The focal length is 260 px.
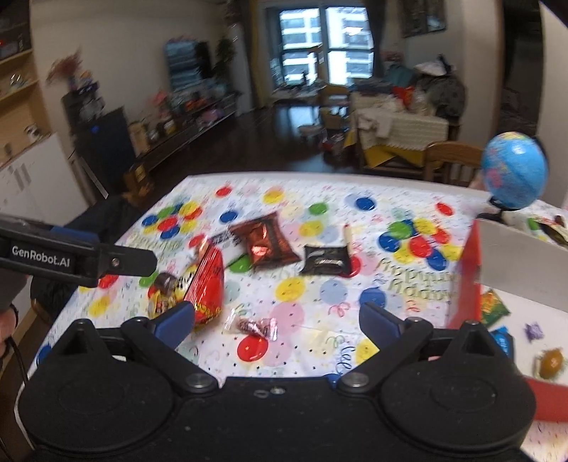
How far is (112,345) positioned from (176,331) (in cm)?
3.3

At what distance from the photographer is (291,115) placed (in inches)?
151.87

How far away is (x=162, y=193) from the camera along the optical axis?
2.255 meters

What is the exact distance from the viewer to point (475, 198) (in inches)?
19.55

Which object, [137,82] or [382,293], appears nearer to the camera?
[382,293]

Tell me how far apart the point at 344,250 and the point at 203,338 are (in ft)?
0.780

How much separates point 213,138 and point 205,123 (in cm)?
25.5

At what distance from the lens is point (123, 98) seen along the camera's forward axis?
219.8cm

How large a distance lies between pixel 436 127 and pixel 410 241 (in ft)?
5.533

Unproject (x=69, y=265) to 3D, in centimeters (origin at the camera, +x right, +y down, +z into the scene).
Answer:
(-10.0, 1.1, 9.7)

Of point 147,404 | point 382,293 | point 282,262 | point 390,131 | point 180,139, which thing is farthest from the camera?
point 180,139

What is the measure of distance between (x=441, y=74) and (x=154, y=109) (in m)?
3.042

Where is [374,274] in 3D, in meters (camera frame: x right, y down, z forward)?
(0.142, 0.047, 0.374)

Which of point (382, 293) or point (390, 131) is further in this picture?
point (390, 131)

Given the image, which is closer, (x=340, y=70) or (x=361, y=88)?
(x=361, y=88)

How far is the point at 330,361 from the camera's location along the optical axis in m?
0.282

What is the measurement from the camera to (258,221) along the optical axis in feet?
1.354

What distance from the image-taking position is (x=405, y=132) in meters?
1.663

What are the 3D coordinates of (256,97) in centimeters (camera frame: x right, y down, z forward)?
(-41.4, -264.7, 430.6)

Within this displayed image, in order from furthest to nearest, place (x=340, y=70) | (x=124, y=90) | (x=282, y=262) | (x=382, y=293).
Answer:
(x=340, y=70) > (x=124, y=90) > (x=282, y=262) > (x=382, y=293)

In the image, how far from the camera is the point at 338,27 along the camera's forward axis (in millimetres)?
3369

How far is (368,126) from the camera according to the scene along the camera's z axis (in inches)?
67.24

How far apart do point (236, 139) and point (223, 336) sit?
3248 mm
